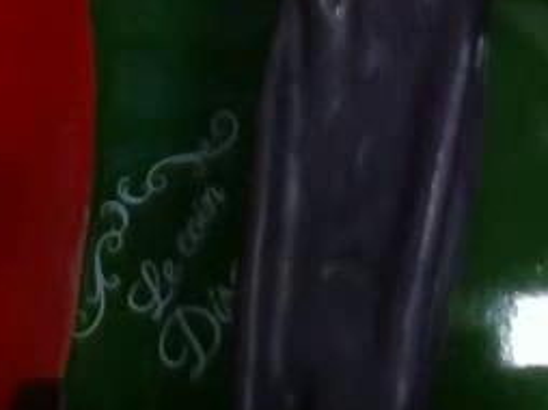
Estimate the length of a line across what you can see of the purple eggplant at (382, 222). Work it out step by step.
Physical span: about 3.7 cm
Edges: (254, 208), (464, 232)
Span in pixels = sqrt((464 - 254)^2 + (232 - 208)^2) = 211 px
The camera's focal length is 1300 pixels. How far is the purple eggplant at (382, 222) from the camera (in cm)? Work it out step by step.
Depth = focal length * physical span / span in pixels = 1300 * 3.7 / 211 = 22.8 cm
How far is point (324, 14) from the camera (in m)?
0.216
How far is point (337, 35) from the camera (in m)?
0.216
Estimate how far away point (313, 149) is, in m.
0.216
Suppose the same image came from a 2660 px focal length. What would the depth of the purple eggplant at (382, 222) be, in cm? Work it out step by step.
Depth = focal length * physical span / span in pixels = 2660 * 3.7 / 211 = 46.6 cm
